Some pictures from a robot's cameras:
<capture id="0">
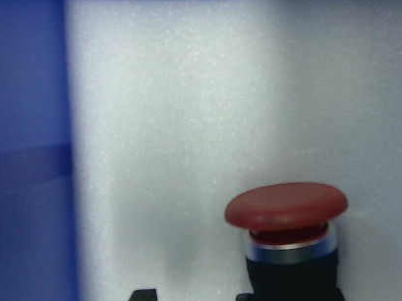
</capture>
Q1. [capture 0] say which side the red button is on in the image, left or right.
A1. right

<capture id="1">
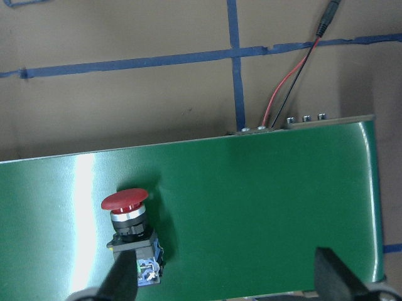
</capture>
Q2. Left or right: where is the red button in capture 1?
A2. left

